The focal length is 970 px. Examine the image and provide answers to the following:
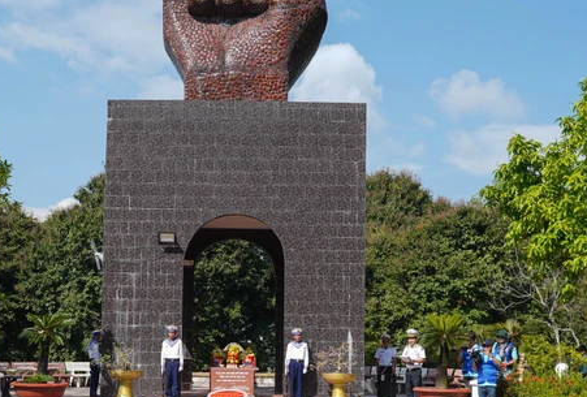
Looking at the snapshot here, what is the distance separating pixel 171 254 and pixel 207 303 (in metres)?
16.8

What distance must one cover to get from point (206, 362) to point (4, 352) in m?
8.00

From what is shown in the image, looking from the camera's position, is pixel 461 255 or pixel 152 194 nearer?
pixel 152 194

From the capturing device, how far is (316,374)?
18.8 m

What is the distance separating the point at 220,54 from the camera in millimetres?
20340

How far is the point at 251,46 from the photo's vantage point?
66.2 ft

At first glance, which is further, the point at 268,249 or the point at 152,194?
the point at 268,249

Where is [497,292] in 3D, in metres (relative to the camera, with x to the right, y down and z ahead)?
(7.29, 3.39, 35.24)

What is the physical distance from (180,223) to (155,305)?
5.51ft

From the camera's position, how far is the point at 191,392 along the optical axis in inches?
835

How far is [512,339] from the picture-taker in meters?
18.5

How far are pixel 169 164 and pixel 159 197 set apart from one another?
68 cm

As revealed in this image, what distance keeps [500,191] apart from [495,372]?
210 inches

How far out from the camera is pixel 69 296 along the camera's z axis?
3431cm

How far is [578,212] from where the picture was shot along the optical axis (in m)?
18.7

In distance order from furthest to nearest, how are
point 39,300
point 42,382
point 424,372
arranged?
1. point 39,300
2. point 424,372
3. point 42,382

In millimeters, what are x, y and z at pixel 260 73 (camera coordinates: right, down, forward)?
(-683, -2526, 20094)

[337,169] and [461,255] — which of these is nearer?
[337,169]

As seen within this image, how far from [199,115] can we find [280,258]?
418cm

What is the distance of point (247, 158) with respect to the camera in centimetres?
1925

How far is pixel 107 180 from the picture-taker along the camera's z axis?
62.7 ft

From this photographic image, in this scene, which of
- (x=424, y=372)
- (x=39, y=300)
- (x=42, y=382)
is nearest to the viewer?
(x=42, y=382)

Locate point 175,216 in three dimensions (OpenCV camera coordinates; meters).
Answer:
(-2.33, 0.36, 18.96)
